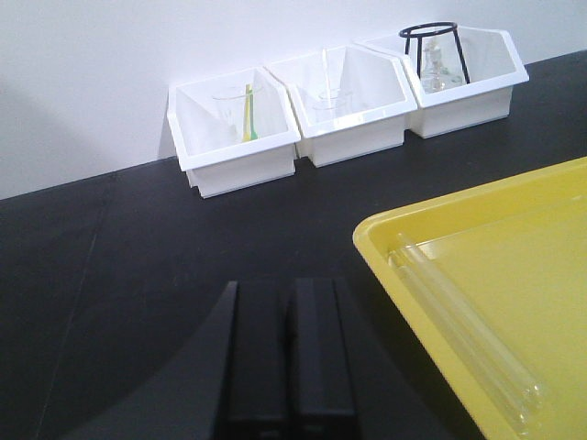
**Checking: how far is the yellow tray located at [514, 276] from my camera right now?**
It's about 35.6 cm away.

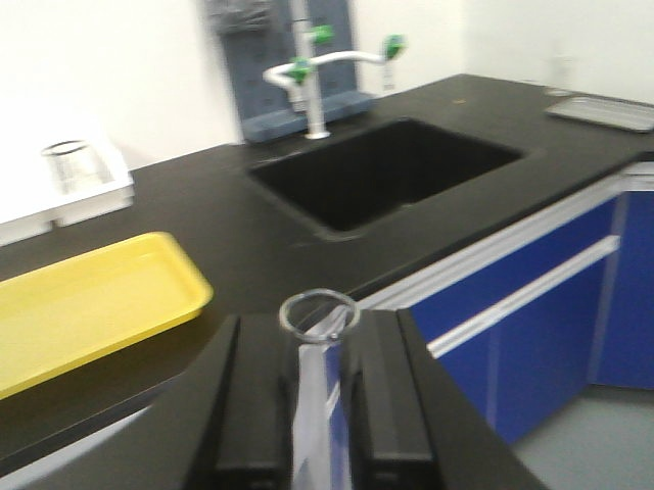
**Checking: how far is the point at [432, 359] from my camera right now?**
It's about 9.8 cm away.

